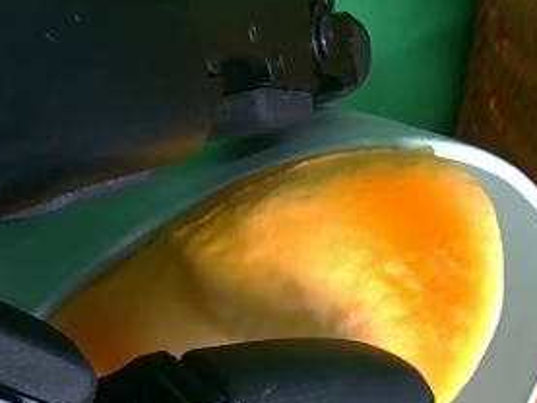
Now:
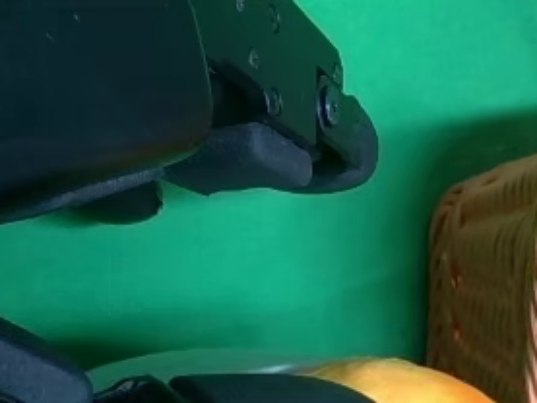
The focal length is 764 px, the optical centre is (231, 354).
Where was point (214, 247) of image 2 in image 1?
hidden
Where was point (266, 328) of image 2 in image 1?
hidden
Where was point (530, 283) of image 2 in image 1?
out of view
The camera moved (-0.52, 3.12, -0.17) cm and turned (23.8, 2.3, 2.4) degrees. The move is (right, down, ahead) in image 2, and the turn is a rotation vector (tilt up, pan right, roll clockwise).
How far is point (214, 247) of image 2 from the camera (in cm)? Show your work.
Match in image 1: hidden, so can't triangulate
Estimated depth ≈ 24.2 cm
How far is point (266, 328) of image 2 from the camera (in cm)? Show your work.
Match in image 1: hidden, so can't triangulate
Estimated depth ≈ 26.1 cm
